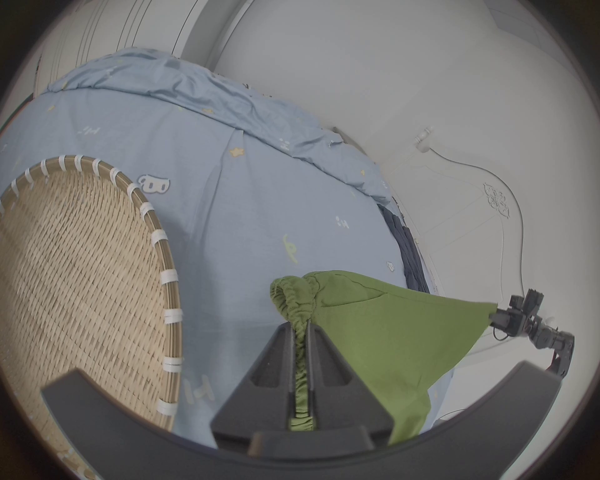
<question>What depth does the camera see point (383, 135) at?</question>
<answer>129 centimetres</answer>
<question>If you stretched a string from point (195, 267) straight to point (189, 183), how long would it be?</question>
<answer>14 centimetres</answer>
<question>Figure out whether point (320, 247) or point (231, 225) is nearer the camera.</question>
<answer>point (231, 225)</answer>
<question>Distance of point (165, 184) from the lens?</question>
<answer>18 centimetres</answer>
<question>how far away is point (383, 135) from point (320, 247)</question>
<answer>161 centimetres</answer>
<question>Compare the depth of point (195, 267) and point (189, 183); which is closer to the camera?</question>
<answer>point (195, 267)</answer>
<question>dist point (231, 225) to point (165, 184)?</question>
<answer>12 centimetres</answer>
